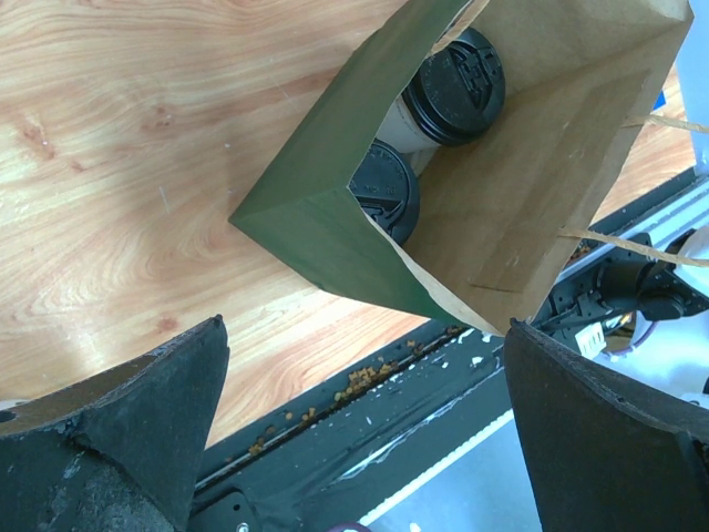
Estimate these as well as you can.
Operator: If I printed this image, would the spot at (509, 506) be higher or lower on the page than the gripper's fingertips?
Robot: Lower.
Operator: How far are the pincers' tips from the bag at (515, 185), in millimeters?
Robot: 189
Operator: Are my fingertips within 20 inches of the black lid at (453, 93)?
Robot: Yes.
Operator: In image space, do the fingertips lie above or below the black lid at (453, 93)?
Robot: Below.
